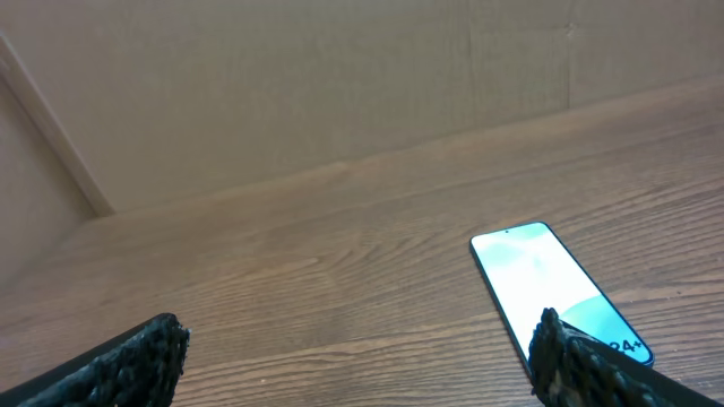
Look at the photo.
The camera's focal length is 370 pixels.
Measure how far the phone at (536, 277) is from the gripper's fingertips. -> 0.251 meters
